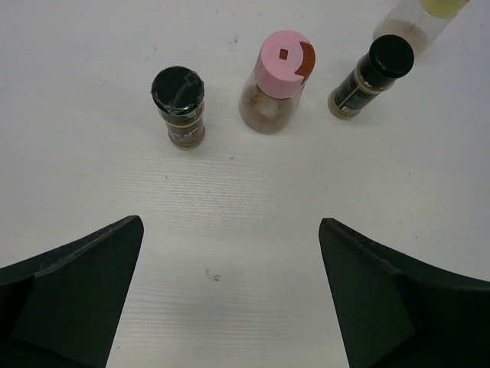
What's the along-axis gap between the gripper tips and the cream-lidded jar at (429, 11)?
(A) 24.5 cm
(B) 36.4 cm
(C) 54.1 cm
A

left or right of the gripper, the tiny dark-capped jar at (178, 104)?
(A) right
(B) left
B

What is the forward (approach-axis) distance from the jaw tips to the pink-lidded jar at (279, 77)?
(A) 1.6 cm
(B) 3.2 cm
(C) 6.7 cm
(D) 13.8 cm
D

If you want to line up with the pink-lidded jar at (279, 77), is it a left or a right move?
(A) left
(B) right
B

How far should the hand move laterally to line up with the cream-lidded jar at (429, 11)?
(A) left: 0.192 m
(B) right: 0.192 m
B

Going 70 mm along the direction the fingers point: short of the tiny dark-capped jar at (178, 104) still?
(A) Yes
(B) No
A

